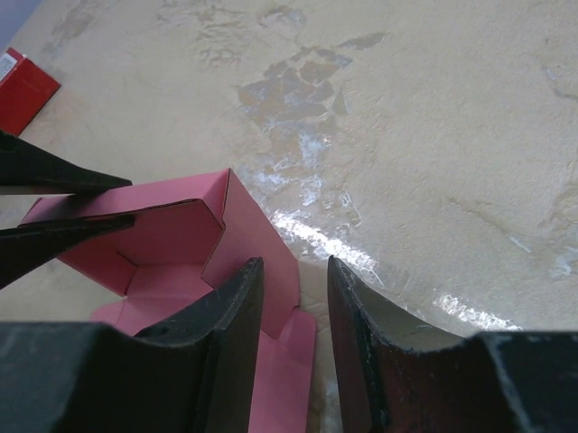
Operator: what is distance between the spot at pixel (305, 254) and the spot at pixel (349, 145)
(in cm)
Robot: 7
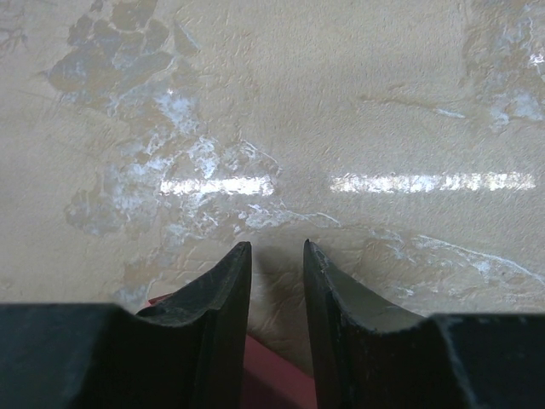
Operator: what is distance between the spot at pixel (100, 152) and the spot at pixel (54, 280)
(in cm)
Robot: 8
